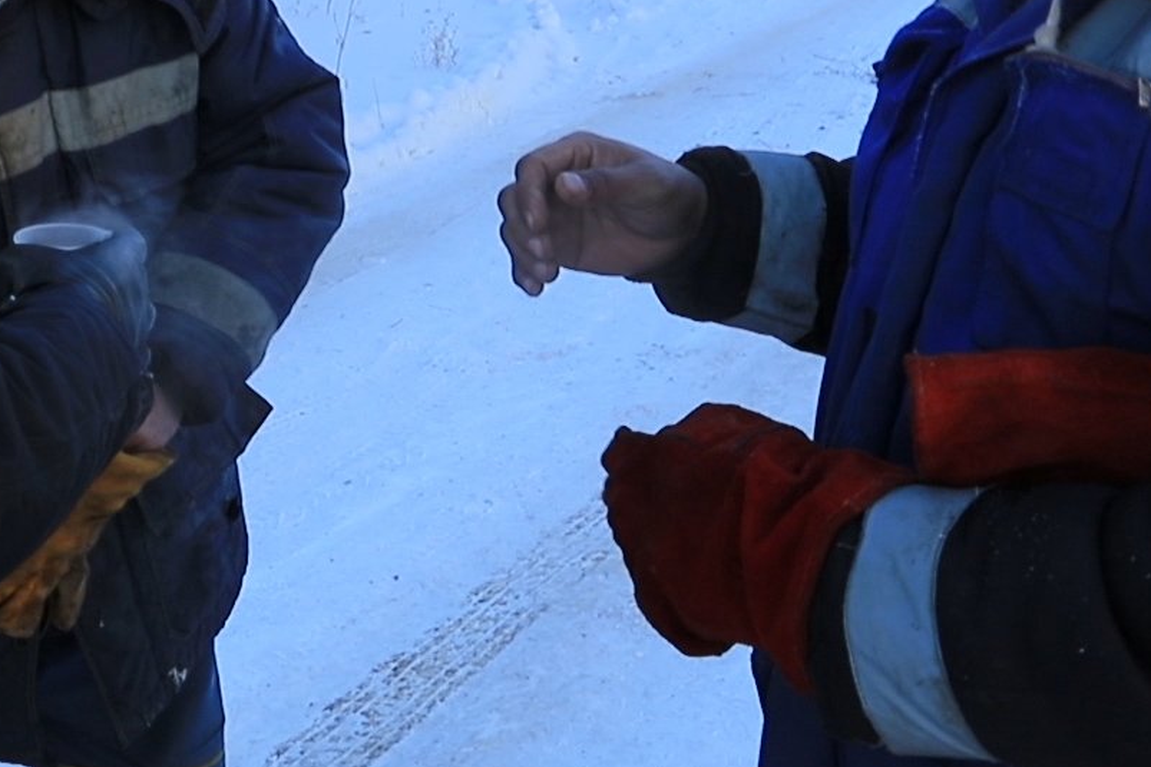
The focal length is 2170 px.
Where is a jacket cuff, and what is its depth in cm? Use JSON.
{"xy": [892, 628], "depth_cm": 106.2}
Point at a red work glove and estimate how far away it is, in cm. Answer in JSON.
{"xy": [733, 526], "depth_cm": 115.0}
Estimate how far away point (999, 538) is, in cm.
104.3
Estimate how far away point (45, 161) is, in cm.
168.2
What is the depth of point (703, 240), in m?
1.496
